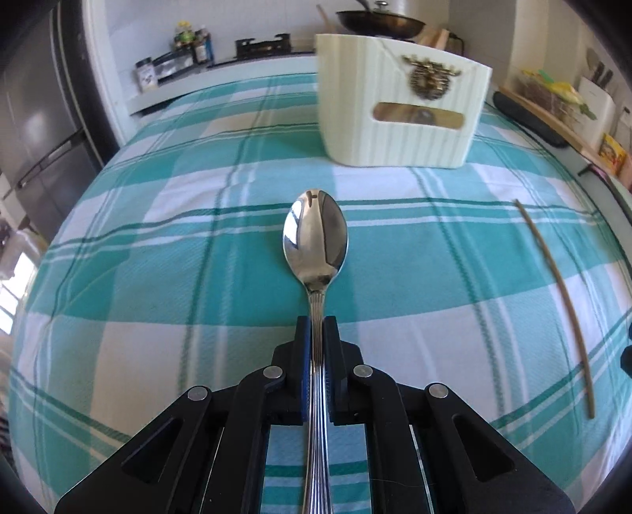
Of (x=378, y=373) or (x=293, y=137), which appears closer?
(x=378, y=373)

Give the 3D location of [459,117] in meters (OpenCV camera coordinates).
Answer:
(0.136, -0.134, 0.167)

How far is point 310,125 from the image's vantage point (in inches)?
10.93

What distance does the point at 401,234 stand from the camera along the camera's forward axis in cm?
16.4

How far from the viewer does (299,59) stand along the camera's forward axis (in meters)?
0.45

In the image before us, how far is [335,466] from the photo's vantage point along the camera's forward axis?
0.08 metres

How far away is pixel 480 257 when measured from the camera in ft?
0.49

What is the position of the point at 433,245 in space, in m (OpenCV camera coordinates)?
(0.084, -0.012, 0.157)

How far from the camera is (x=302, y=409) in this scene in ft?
0.22

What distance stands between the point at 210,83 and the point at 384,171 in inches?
22.32

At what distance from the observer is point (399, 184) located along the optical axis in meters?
0.20

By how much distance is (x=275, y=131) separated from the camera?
0.27 meters

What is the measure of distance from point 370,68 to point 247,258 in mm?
167

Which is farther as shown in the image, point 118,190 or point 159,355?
point 118,190

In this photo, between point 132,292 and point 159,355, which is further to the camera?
point 132,292

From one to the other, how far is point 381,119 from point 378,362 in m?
0.18

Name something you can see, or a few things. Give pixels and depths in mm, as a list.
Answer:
- teal plaid tablecloth (158, 277): 147 mm
- cream utensil basket (399, 107): 164 mm
- steel spoon (316, 237): 147 mm

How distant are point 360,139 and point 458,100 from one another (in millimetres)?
102
